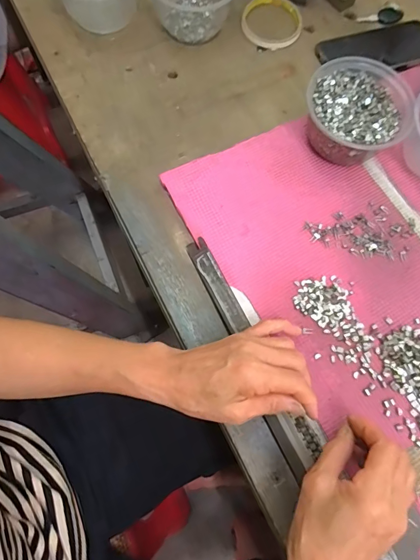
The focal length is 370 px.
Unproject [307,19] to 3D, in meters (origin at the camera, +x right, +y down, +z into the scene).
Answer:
(0.135, -0.361, 0.507)

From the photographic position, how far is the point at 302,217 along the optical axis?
0.407m

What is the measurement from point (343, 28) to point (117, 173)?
385 mm

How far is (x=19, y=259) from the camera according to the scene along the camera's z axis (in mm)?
587

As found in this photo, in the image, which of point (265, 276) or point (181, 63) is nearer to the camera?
point (265, 276)

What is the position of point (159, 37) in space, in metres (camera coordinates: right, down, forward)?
(-0.066, -0.319, 0.482)

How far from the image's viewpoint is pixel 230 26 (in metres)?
0.497

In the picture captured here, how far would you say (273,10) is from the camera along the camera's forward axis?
512mm

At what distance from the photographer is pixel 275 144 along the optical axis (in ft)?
1.429

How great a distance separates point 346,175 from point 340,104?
7.8 cm

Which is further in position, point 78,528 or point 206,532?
point 206,532

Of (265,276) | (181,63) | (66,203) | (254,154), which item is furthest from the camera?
(66,203)

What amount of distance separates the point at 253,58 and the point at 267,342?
0.391 meters

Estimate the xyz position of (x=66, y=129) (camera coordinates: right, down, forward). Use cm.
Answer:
(-51.0, -53.7, 132.0)

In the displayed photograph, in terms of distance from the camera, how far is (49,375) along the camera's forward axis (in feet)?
1.055

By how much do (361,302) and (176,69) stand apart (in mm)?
367

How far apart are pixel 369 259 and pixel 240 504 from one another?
80.1cm

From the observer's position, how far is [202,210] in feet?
1.324

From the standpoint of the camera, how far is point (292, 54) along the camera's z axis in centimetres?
49.3

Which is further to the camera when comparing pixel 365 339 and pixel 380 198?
pixel 380 198

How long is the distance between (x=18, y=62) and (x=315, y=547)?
4.908ft

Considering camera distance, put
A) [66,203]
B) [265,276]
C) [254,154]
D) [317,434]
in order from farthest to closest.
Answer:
1. [66,203]
2. [254,154]
3. [265,276]
4. [317,434]

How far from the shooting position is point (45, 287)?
0.697 meters
